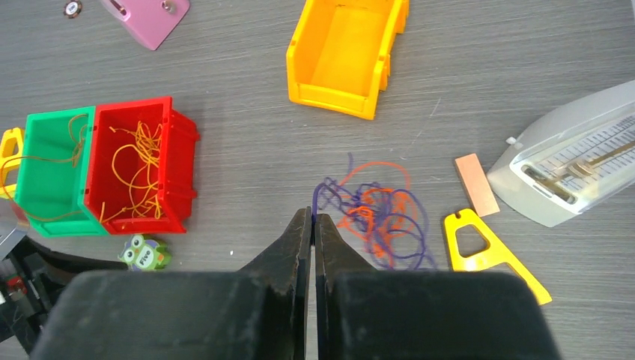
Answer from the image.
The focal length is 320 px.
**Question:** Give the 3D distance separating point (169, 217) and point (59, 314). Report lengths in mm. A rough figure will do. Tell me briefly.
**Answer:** The distance is about 426 mm.

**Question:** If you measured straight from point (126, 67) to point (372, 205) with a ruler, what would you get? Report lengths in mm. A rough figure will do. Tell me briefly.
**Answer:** Approximately 486 mm.

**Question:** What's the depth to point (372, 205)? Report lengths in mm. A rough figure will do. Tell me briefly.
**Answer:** Estimated at 421 mm.

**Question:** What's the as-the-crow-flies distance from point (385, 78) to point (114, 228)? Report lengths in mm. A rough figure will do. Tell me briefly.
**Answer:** I'd say 422 mm.

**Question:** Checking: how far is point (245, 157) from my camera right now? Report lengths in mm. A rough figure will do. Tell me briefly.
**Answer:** It's about 474 mm away.

